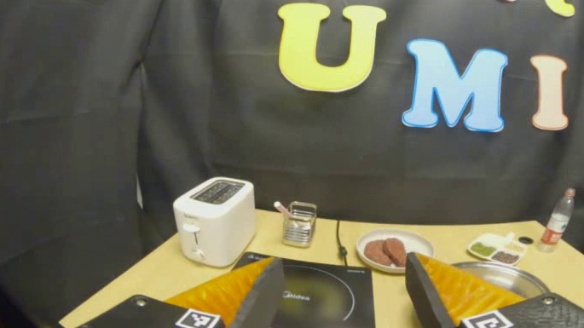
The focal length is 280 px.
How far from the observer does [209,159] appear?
0.975 meters

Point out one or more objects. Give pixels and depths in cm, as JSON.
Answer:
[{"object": "cooktop", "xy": [315, 325], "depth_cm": 38.2}, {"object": "pot", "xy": [503, 279], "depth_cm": 44.2}]

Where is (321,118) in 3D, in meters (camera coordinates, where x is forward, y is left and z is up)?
(0.852, -0.094, 0.163)

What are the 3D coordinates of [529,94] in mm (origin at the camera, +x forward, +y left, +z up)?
(672, -842, 260)

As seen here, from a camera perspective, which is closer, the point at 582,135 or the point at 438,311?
the point at 438,311

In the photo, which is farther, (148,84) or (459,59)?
(148,84)

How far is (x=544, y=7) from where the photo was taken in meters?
0.538

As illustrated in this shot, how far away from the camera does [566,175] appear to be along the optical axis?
701 millimetres

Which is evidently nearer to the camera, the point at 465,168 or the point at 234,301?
the point at 234,301

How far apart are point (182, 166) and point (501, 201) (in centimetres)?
121.7

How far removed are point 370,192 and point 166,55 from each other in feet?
3.116

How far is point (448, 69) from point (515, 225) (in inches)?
28.24

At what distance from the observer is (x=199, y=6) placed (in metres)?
0.833

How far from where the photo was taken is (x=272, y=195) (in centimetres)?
96.1

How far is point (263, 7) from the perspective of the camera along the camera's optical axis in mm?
794

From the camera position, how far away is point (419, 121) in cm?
79.2

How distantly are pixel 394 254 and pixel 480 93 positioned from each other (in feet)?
2.146

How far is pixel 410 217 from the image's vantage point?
0.884 meters
